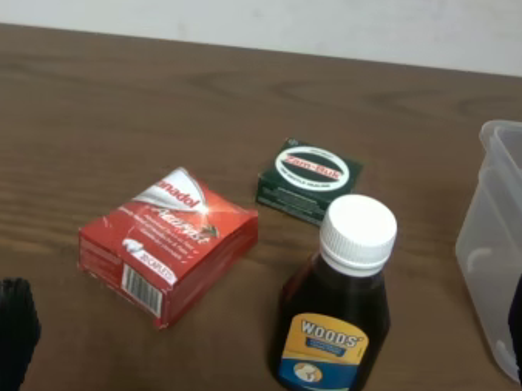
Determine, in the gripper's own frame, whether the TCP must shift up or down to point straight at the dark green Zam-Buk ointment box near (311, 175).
Down
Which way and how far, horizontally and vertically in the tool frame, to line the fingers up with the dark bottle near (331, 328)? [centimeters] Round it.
3 centimeters to the right, then 11 centimeters down
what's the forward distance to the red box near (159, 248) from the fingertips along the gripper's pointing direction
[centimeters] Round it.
~15 centimeters
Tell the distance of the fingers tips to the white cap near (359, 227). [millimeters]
~116 millimeters
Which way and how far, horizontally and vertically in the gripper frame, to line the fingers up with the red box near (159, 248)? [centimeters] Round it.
6 centimeters to the left, then 11 centimeters down
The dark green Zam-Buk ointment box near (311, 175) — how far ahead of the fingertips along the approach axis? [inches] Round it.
~10 inches
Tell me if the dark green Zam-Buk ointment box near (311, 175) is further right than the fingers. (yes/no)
Yes
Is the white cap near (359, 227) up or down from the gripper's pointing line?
Down
